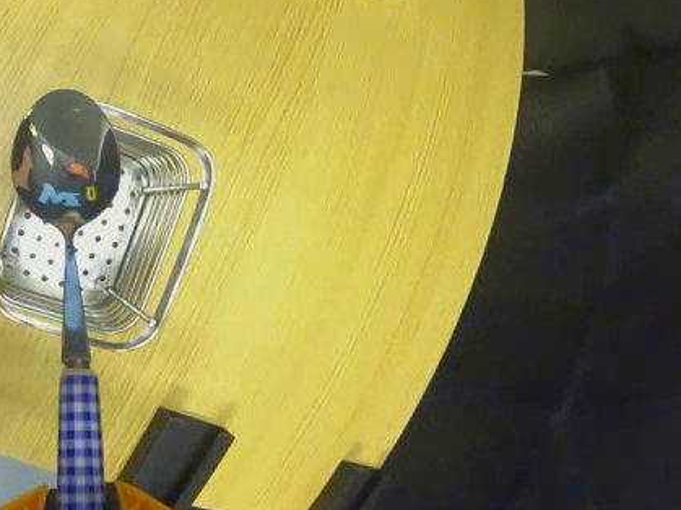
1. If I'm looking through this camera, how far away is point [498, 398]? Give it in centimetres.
That's 64.3 centimetres.
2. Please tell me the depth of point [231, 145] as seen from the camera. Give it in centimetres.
It's roughly 33.6 centimetres from the lens.
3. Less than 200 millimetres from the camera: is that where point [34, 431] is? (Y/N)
N
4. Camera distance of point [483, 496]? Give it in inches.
Depth: 24.7 inches.
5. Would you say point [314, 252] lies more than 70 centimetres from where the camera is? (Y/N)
N
